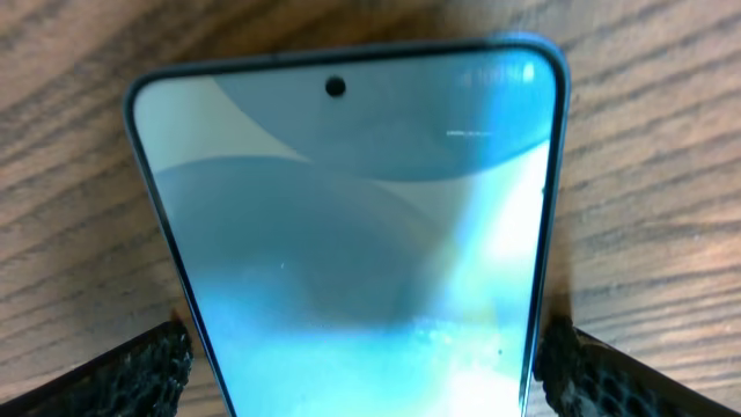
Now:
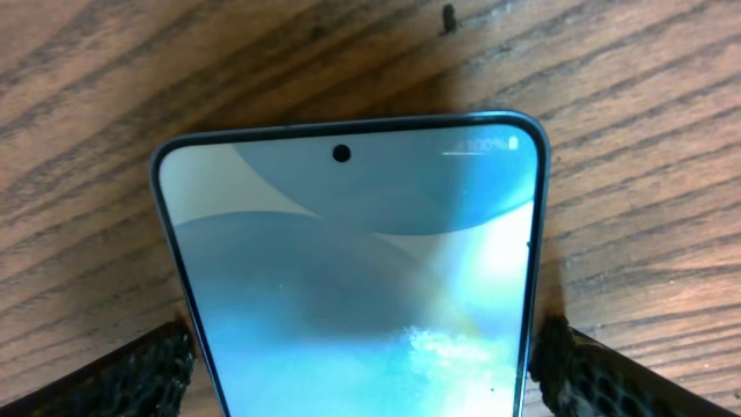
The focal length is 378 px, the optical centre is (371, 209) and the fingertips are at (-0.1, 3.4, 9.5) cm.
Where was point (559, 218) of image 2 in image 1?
[576, 165]
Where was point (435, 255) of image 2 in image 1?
[442, 205]
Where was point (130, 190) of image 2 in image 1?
[107, 138]
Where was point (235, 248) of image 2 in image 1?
[222, 199]
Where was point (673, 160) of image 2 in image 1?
[706, 98]
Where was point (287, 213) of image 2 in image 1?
[278, 158]
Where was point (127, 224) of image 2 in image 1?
[106, 175]
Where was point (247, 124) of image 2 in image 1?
[230, 54]
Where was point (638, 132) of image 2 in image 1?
[668, 65]
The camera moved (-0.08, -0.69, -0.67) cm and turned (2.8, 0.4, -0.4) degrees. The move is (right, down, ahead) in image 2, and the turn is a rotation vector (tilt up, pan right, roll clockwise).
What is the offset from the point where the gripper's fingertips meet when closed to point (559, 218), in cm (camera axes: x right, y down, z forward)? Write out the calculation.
In image 1: (576, 165)
Lens distortion: small
Corrected for the turn = (576, 165) rotated by (-2.8, -0.4, 0.4) degrees = (572, 185)
Parallax in y = 185 - 218 = -33 px
Pixels from centre = 185 - 209 = -24 px
Depth = (focal length * move down - pixels from centre * move ahead) / parallax = (378 * (-0.69) - (-24) * (-0.67)) / (-33) = (-260.82 - 16.08) / (-33) = -276.9 / (-33) = 8.4 cm
Right of the camera = (x - centre x) * depth / focal length = (559 - 371) * 8.4 / 378 = 4.2 cm
Down from the camera = (y - centre y) * depth / focal length = (218 - 209) * 8.4 / 378 = 0.2 cm
From the fingertips = (right, down, depth) - fingertips = (4.2, 0.2, 8.4) - (-0.1, 3.4, 9.5) = (4.3, -3.2, -1.1) cm
Between the fingers? no
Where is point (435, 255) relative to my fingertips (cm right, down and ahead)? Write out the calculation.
In image 1: (442, 205)
Lens distortion: small
Corrected for the turn = (442, 205) rotated by (-2.8, -0.4, 0.4) degrees = (439, 224)
Parallax in y = 224 - 255 = -31 px
Pixels from centre = 224 - 209 = 15 px
Depth = (focal length * move down - pixels from centre * move ahead) / parallax = (378 * (-0.69) - 15 * (-0.67)) / (-31) = (-260.82 - (-10.05)) / (-31) = -250.77 / (-31) = 8.1 cm
Right of the camera = (x - centre x) * depth / focal length = (435 - 371) * 8.1 / 378 = 1.4 cm
Down from the camera = (y - centre y) * depth / focal length = (255 - 209) * 8.1 / 378 = 1.0 cm
From the fingertips = (right, down, depth) - fingertips = (1.4, 1.0, 8.1) - (-0.1, 3.4, 9.5) = (1.5, -2.4, -1.4) cm
Between the fingers? no
